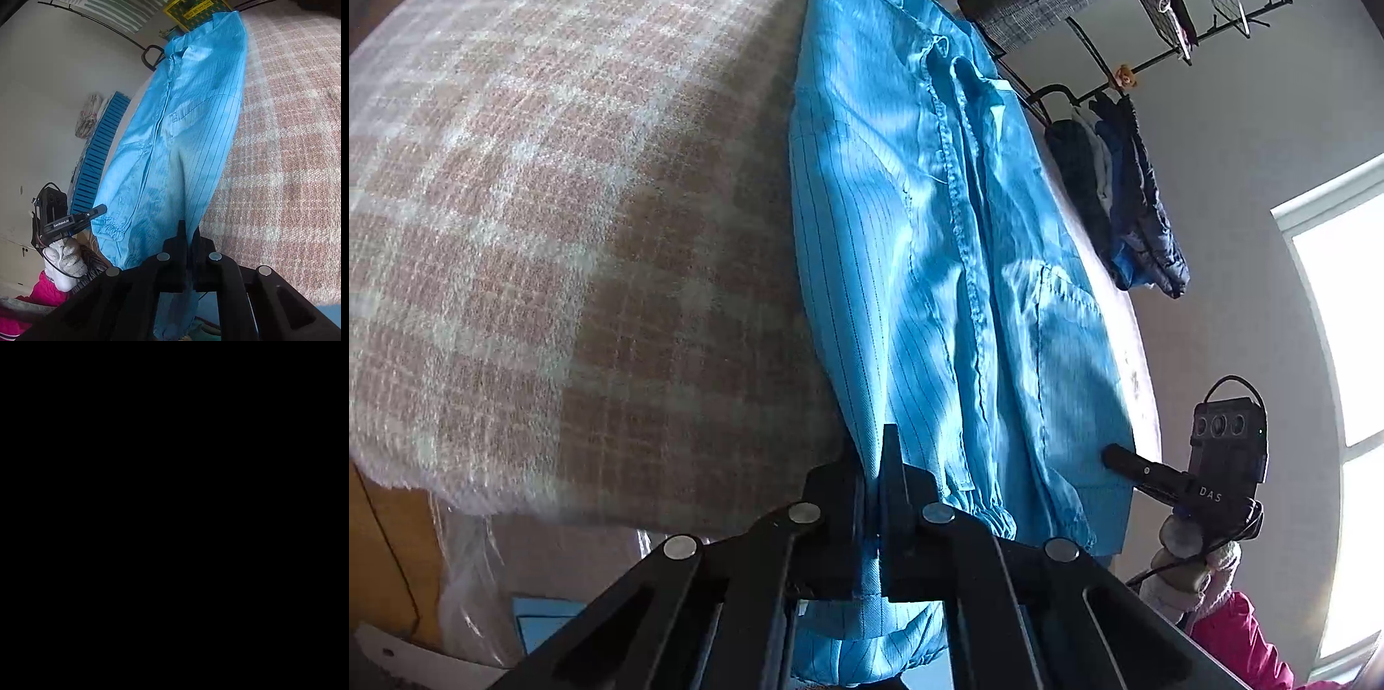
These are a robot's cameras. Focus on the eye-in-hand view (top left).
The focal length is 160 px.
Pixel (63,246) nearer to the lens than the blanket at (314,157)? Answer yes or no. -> no
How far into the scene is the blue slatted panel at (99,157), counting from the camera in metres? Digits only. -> 1.798
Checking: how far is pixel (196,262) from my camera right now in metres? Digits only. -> 0.071
